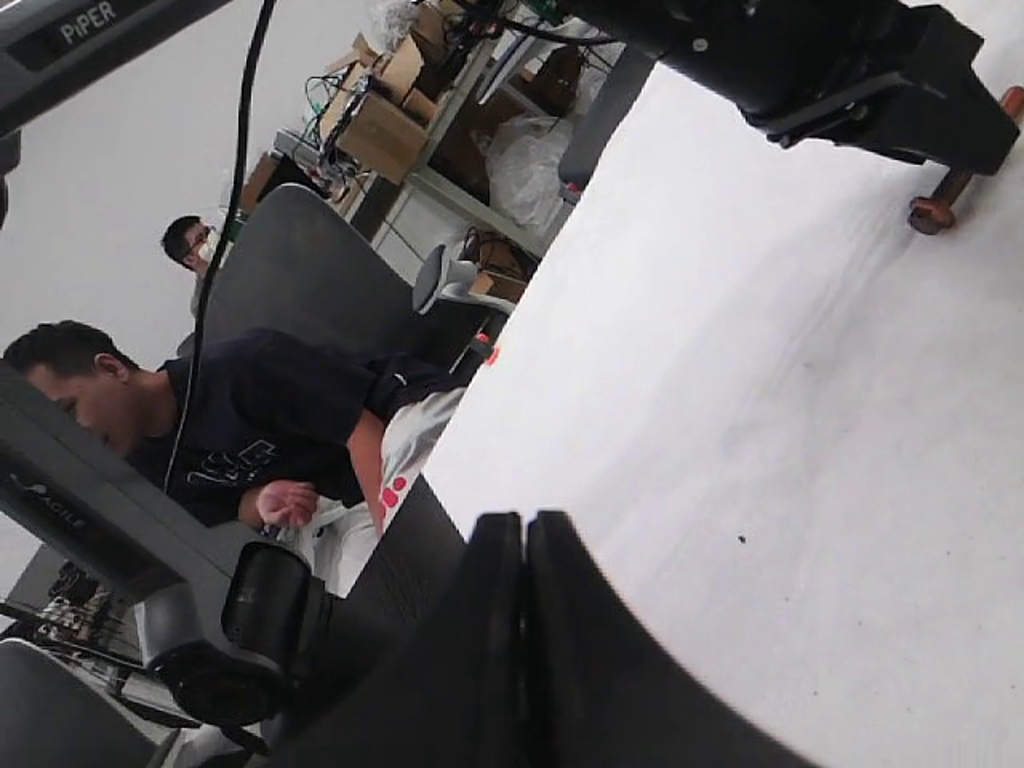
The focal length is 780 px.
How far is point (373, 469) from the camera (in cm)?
136.4
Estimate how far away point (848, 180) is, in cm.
40.9
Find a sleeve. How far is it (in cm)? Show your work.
Location: (296, 388)
Edges: (233, 368), (362, 408)
Size in pixels = √((362 − 233)² + (408 − 368)²) = 135 px
True size ≈ 22.8 cm
Distance from the camera = focal length × true size ÷ size in pixels = 780 × 22.8 ÷ 135 = 131.7 cm
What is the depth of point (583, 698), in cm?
7.0
